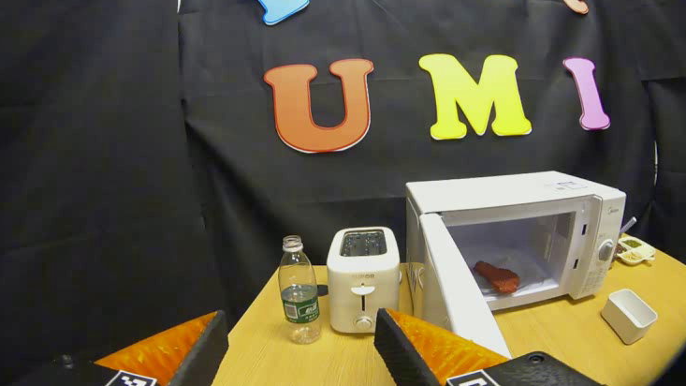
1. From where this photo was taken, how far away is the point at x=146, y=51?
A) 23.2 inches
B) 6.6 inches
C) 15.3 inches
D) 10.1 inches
A
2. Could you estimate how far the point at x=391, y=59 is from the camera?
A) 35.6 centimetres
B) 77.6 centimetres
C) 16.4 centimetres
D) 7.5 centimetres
B
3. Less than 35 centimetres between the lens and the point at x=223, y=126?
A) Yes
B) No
B
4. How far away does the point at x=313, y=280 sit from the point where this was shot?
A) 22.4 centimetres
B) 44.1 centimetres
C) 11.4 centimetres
B
